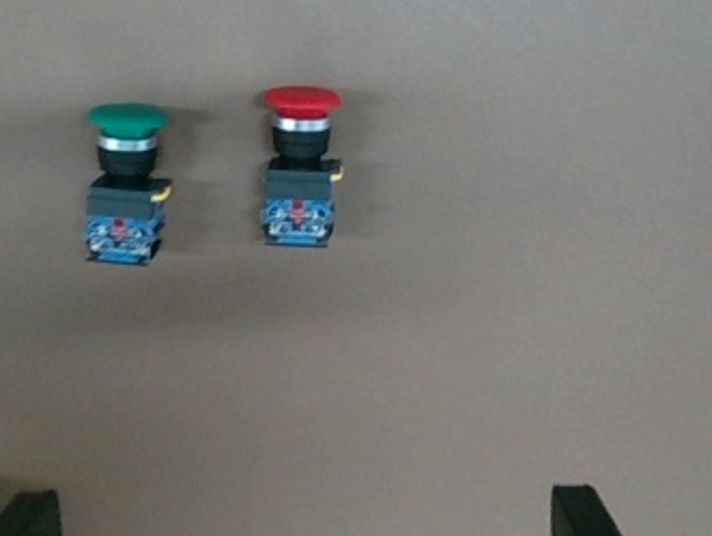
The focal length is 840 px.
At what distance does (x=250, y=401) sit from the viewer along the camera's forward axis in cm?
48.0

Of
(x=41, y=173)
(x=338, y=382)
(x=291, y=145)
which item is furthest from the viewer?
(x=338, y=382)

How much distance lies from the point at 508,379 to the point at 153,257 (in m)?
0.208

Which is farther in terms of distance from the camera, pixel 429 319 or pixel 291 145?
pixel 429 319

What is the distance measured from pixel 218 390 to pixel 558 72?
0.255 metres

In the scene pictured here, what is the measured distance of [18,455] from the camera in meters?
0.489

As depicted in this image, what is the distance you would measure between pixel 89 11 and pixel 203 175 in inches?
3.97

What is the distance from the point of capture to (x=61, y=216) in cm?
44.5

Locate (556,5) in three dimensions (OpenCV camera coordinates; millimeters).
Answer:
(102, -134, 414)

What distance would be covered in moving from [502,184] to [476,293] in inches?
2.47

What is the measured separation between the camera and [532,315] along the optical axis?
1.528ft

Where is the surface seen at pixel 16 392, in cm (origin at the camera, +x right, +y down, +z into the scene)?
(-19.2, 7.0, 47.6)

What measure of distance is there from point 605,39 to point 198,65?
0.210m

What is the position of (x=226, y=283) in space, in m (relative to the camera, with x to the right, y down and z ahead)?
(-0.071, 0.008, 0.458)

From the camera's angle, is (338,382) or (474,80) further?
(338,382)

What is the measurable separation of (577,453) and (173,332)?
0.242 metres

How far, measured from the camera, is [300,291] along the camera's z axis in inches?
18.12

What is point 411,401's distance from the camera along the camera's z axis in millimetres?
481

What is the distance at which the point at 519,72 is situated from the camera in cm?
42.4

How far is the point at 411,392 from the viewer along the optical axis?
1.573 feet

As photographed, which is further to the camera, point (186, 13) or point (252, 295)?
point (252, 295)

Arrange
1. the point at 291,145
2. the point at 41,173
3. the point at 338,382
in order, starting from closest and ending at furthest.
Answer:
the point at 291,145 → the point at 41,173 → the point at 338,382

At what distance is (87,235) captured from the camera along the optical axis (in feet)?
1.472
